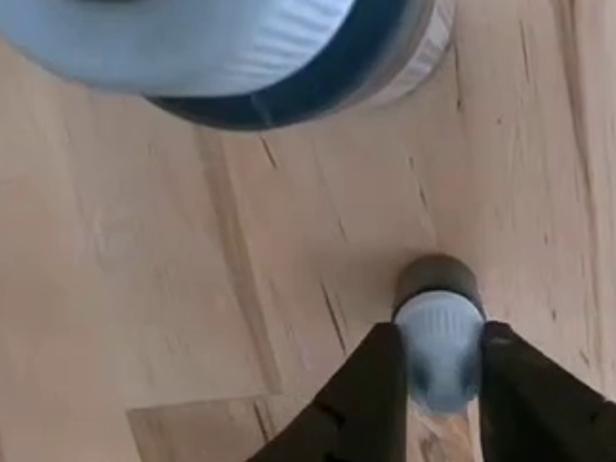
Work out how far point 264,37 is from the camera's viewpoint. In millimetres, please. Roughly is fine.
around 41 millimeters
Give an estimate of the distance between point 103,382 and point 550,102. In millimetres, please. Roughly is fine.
around 130 millimeters
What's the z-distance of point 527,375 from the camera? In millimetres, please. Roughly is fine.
around 79 millimeters
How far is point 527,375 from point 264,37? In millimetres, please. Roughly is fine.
around 59 millimeters
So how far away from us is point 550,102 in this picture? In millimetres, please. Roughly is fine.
around 122 millimeters
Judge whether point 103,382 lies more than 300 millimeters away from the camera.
no
